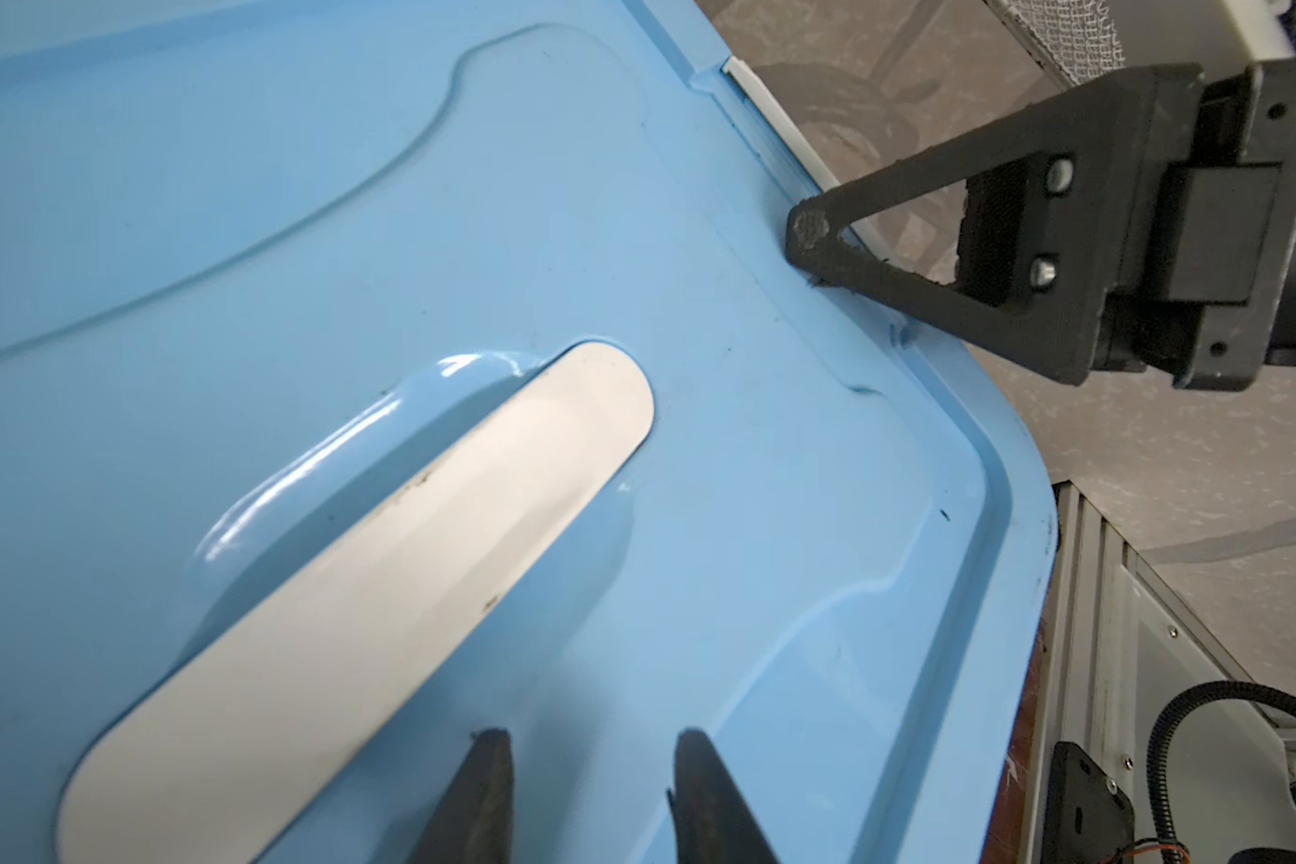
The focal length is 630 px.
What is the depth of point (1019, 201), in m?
0.17
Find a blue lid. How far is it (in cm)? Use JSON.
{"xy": [135, 199], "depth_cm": 10.2}
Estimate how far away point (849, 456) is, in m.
0.16
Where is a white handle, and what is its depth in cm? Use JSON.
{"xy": [185, 791], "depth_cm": 7.9}
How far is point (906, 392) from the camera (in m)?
0.18
